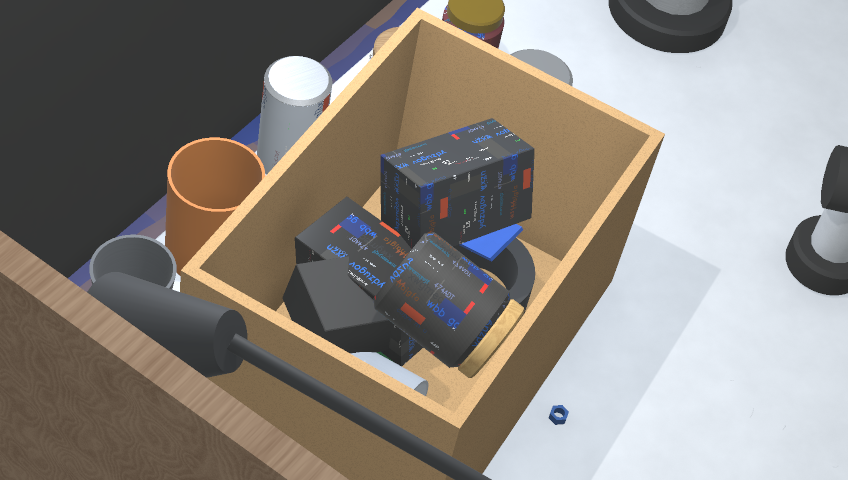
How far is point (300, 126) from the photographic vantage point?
1.71 m

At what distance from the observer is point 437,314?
4.712 ft

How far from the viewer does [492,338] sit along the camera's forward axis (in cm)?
143.8

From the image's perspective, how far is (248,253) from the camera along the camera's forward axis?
152.2cm

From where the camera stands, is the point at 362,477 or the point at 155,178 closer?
the point at 362,477

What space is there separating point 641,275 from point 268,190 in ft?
1.49

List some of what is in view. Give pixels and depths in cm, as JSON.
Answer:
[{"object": "jar", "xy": [448, 305], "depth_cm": 143.5}, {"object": "can", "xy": [290, 105], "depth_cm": 169.1}]

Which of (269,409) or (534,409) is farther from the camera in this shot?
(534,409)

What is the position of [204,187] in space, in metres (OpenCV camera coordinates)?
(-0.212, -0.051, 1.708)

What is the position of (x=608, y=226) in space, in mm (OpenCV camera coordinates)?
(162, -12, 1555)

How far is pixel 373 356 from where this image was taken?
1539 millimetres

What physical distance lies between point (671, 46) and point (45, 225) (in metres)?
0.85

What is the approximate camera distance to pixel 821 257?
1.77 meters

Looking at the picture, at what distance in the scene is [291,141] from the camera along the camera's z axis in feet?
5.68

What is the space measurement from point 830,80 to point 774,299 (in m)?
0.33

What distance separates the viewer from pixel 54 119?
215.5cm

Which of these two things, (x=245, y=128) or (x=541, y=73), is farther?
(x=245, y=128)

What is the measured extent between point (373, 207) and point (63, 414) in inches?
31.56
